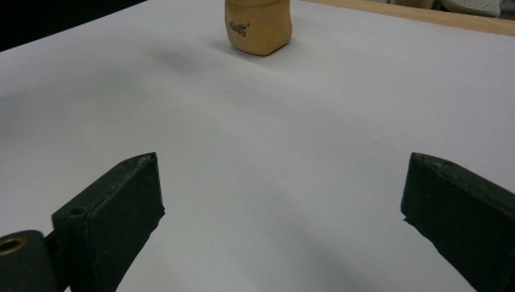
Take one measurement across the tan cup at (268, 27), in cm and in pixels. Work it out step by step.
Physical span ≈ 8.0 cm
Opposite edges: (226, 27), (292, 27)
Span in the image = 292 − 226 = 66 px
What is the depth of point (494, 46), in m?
0.267
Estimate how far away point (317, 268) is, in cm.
14.1
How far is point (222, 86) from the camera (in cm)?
28.5
